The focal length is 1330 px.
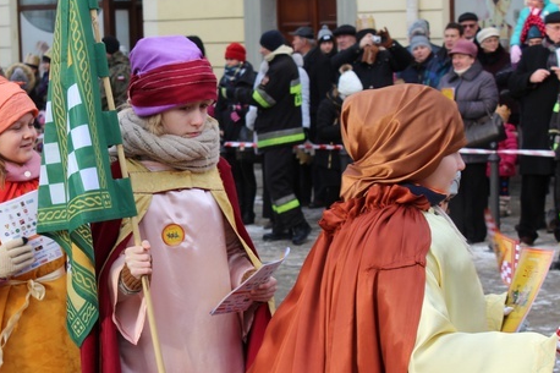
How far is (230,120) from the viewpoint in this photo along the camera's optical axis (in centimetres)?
1381

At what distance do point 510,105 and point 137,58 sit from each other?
375 inches

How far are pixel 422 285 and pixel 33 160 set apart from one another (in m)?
2.01

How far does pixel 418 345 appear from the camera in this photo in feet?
9.60

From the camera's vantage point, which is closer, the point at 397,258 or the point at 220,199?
the point at 397,258

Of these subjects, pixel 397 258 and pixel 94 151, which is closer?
pixel 397 258

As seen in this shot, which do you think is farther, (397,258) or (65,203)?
(65,203)

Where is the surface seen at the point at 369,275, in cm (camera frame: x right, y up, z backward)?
(20, -20, -302)

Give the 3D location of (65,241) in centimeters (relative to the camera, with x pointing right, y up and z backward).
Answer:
(-64, -16, -396)

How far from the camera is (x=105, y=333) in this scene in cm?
396

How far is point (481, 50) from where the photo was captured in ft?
44.6

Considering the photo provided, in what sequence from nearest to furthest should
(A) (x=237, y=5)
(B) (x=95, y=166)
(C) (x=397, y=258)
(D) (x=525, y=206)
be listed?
(C) (x=397, y=258), (B) (x=95, y=166), (D) (x=525, y=206), (A) (x=237, y=5)

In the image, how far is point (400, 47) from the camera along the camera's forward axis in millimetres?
13256

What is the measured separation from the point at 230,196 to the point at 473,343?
1.47 meters

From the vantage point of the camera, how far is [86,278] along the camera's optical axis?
3.92 m

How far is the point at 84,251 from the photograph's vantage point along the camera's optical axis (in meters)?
3.91

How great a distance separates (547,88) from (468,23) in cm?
271

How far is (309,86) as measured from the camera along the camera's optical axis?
45.3 ft

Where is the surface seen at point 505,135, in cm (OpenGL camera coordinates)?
(199, 45, -1187)

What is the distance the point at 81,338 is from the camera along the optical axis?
157 inches

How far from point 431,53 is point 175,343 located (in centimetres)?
966

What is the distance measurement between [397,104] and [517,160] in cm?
1024

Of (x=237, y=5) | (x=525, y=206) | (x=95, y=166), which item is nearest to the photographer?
(x=95, y=166)
